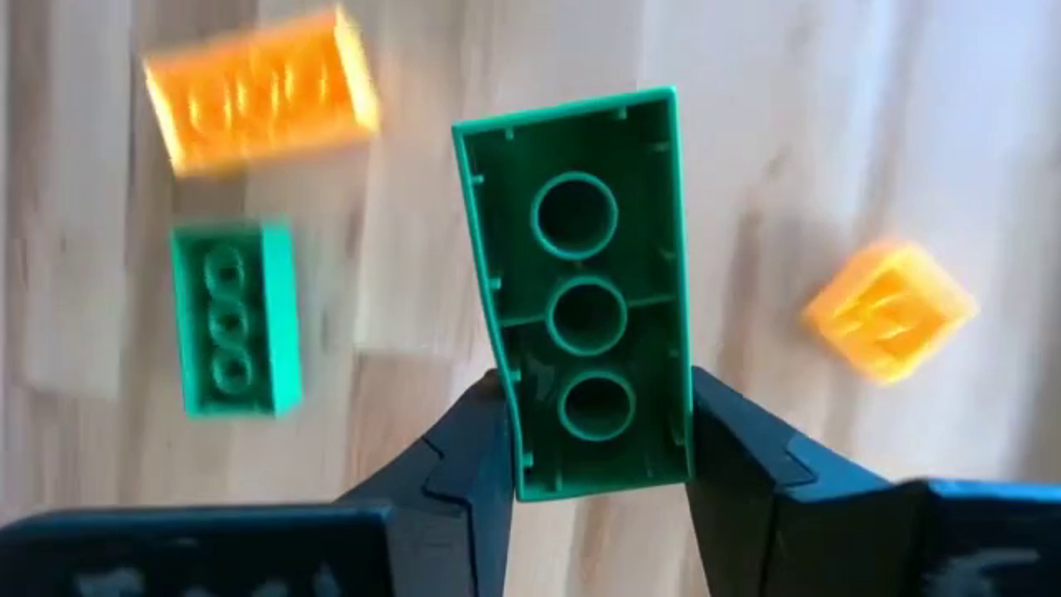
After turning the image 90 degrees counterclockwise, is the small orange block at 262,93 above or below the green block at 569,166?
below
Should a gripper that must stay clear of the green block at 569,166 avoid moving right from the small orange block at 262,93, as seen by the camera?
yes
